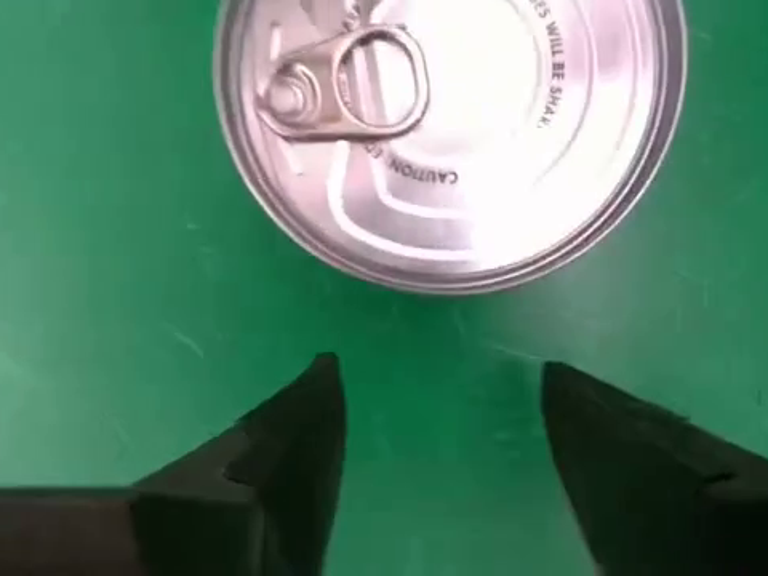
How distant is the silver-lidded tin located at (450, 127) from the gripper fingertips?
[A] 137 mm
[B] 90 mm
[C] 59 mm
[D] 39 mm
Answer:
[C]
